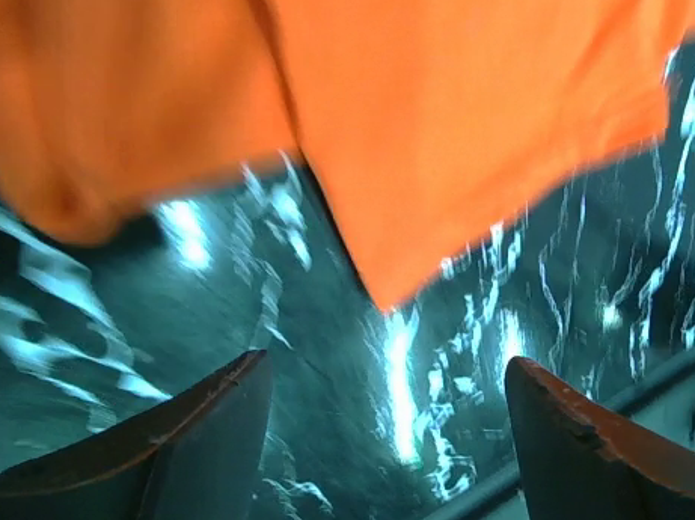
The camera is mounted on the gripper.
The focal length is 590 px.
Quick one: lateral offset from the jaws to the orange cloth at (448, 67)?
right 1.8 centimetres
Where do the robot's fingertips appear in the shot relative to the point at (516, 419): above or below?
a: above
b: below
a
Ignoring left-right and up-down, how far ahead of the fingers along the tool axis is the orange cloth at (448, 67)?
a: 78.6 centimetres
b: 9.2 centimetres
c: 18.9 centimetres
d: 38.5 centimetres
b
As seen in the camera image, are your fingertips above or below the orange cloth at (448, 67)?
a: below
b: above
a
